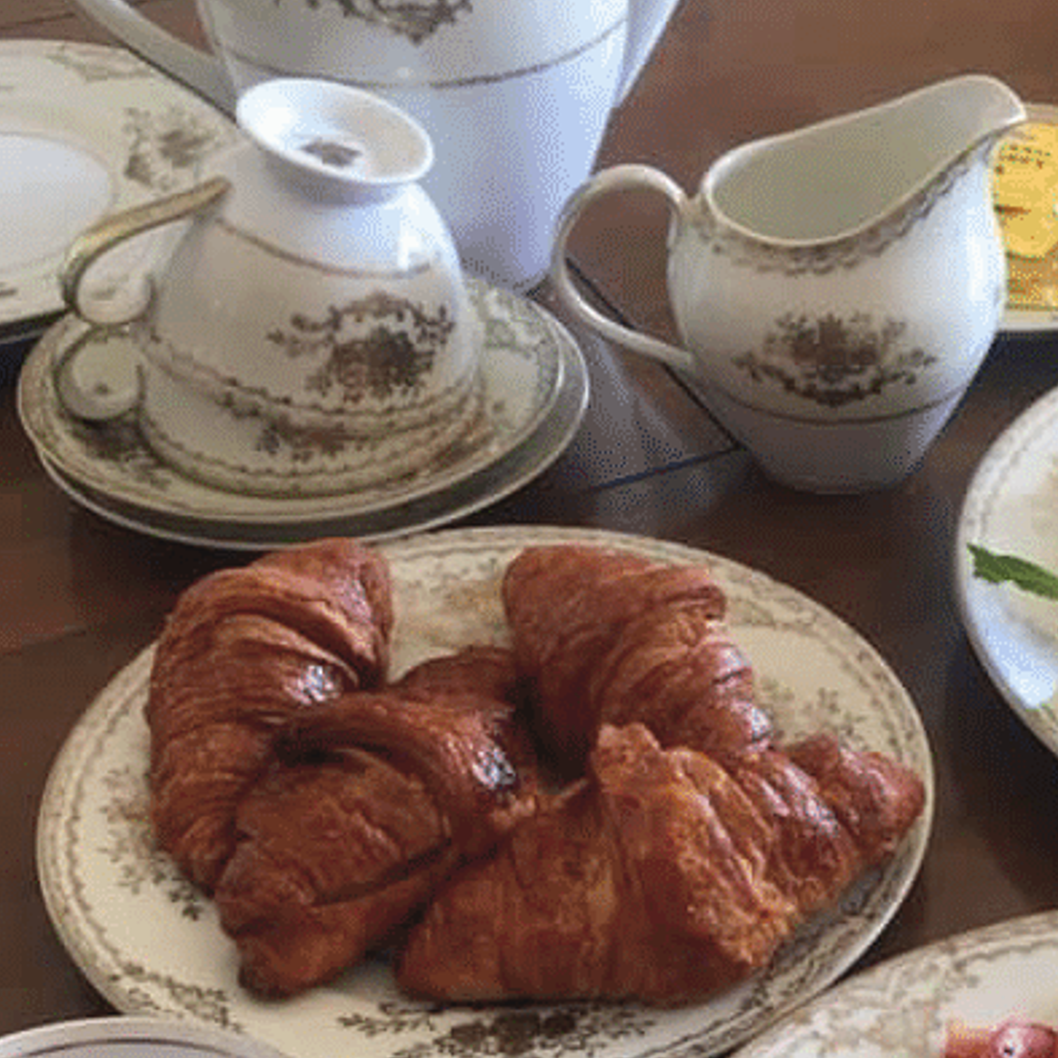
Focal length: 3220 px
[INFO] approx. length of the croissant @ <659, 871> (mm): 119
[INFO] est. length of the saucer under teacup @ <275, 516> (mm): 140
